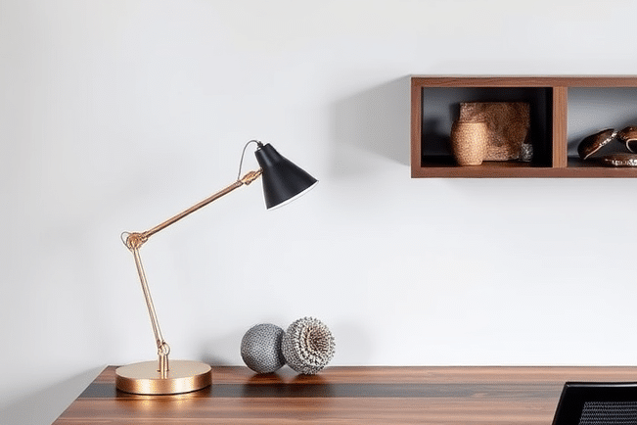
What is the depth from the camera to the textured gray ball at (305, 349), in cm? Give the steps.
Edges: (308, 317), (308, 374)
Real size across the view ≈ 12.5 cm
Size in the image = 374 - 317 = 57 px
Focal length ≈ 1320 px
Depth = focal length * real size / size in the image = 1320 * 12.5 / 57 = 289.5 cm
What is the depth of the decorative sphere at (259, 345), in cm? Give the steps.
Edges: (262, 323), (262, 373)
Real size across the view ≈ 11.1 cm
Size in the image = 373 - 323 = 50 px
Depth = focal length * real size / size in the image = 1320 * 11.1 / 50 = 293.0 cm
